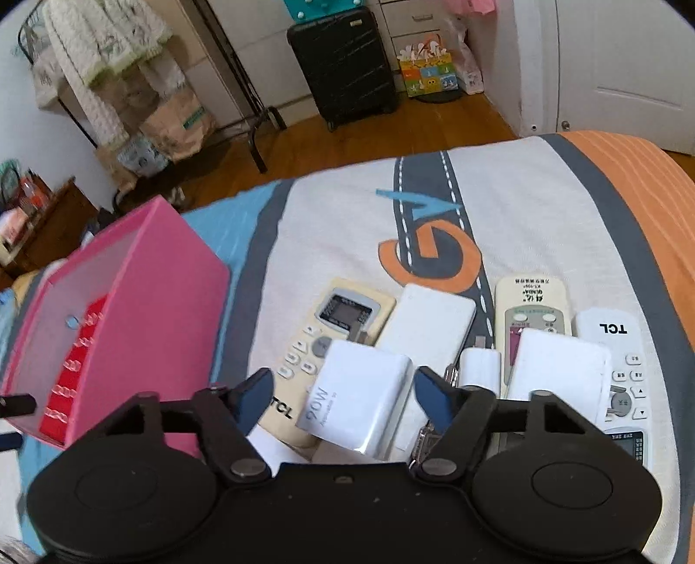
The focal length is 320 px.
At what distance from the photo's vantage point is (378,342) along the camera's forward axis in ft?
0.666

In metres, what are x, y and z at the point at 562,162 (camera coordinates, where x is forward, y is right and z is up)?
(0.249, 0.221, 0.142)

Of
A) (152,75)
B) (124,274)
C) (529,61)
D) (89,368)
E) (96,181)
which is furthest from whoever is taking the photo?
(96,181)

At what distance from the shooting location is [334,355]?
173 millimetres

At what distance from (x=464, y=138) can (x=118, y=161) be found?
5.226 feet

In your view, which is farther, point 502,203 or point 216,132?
point 216,132

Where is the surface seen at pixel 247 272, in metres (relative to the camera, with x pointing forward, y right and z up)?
(0.292, -0.089, 0.028)

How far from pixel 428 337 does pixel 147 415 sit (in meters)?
0.158

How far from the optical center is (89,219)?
0.995 m

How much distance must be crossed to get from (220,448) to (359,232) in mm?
232

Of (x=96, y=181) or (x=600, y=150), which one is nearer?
(x=600, y=150)

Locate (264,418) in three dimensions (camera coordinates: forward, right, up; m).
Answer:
(0.197, -0.051, -0.075)

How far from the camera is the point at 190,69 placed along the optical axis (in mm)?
1156

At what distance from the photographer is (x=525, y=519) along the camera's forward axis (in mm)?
38

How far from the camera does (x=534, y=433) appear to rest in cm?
6.3

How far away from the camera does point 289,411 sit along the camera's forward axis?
0.628 ft

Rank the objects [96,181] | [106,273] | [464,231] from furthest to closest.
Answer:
1. [96,181]
2. [106,273]
3. [464,231]

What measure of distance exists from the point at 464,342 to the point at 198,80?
173.2 cm

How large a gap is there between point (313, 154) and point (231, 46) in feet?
2.278

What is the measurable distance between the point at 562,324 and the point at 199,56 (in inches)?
68.77

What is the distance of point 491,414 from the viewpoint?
7.7 centimetres

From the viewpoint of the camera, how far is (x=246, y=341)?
0.813 ft

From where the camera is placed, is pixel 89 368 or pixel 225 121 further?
pixel 225 121
